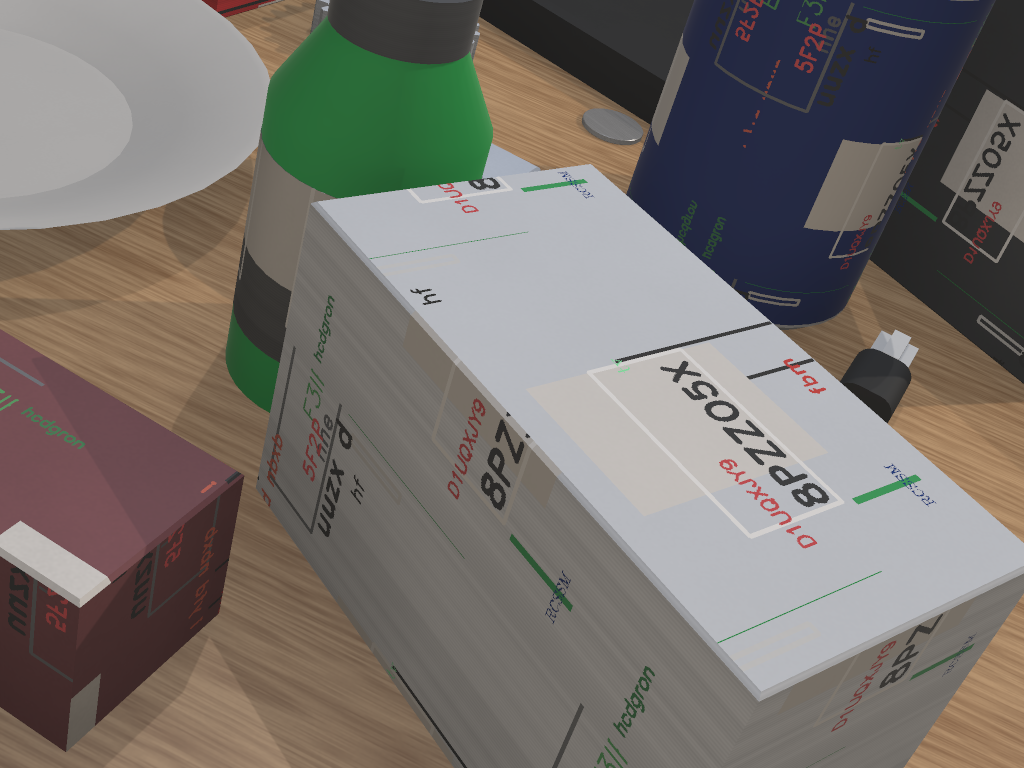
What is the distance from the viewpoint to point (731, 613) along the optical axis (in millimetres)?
196

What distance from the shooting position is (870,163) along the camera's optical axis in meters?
0.36

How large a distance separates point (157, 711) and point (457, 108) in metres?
0.13

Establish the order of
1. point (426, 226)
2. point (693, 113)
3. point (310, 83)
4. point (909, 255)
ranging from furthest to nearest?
point (909, 255), point (693, 113), point (310, 83), point (426, 226)

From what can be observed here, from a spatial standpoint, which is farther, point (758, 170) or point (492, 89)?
point (492, 89)

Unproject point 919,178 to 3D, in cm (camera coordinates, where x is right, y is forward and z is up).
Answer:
(12.6, 42.8, 6.4)

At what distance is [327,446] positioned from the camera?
26.7 centimetres

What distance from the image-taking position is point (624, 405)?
228 mm

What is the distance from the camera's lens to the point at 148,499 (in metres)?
0.23

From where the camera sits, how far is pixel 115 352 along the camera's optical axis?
32.0cm

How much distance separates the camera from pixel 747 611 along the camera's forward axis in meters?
0.20

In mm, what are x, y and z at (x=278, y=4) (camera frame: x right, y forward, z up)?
(-82, 488, 134)

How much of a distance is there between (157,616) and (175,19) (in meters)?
0.24

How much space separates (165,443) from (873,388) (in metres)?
0.20

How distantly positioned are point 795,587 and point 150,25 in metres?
0.30

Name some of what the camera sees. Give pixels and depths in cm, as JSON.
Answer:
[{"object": "coin", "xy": [612, 126], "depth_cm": 47.5}]

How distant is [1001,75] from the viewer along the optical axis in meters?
0.40

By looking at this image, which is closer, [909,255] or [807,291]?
[807,291]
